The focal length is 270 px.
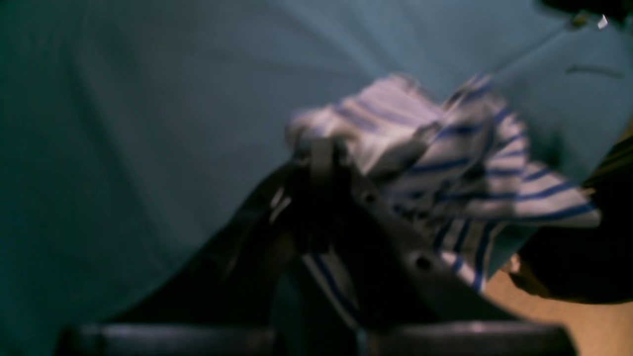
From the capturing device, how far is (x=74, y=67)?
25.6cm

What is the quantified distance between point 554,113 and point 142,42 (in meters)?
0.473

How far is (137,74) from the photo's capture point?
10.34 inches

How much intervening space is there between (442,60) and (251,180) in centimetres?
27.1

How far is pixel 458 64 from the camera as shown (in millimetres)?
328

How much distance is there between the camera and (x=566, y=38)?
14.75 inches

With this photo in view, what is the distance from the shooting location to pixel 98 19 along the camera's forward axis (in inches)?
10.94

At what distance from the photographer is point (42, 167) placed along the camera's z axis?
0.222 metres

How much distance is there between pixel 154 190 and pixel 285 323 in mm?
156

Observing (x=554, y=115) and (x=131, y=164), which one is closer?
(x=131, y=164)

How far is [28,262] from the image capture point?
0.199m

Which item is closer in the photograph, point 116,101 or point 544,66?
point 116,101

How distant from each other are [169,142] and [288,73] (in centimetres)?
13.7

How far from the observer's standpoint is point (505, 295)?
1.043 meters

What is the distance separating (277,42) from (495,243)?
1.007 ft

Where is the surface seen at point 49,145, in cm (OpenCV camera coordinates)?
(-23.6, -3.1, 22.9)

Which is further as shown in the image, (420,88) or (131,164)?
(420,88)

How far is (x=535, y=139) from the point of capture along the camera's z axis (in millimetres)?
304

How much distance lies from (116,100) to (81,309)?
18.1cm

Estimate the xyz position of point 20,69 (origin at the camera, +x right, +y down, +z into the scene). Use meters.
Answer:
(-0.285, -0.106, 0.248)

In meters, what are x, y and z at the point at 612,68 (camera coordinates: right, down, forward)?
(0.407, -0.156, 0.366)
